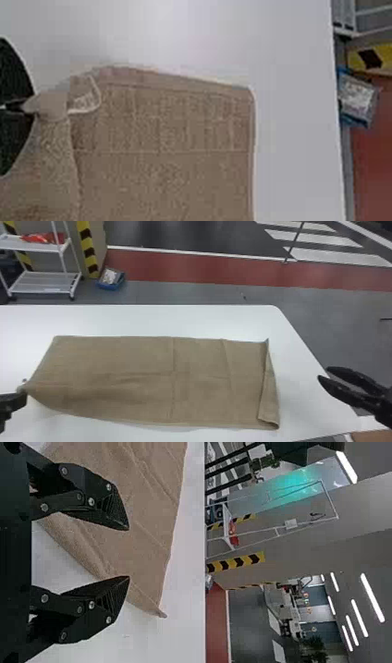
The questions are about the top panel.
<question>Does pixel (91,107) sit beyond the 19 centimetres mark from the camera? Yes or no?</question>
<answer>yes</answer>
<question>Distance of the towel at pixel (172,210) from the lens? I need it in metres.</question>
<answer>0.354 metres</answer>
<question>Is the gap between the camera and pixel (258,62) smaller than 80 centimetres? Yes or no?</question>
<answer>yes</answer>
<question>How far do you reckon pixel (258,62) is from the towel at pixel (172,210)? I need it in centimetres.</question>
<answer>19.5 centimetres</answer>
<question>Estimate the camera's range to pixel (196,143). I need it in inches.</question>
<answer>14.9 inches</answer>
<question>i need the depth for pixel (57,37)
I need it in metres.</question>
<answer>0.300 metres</answer>
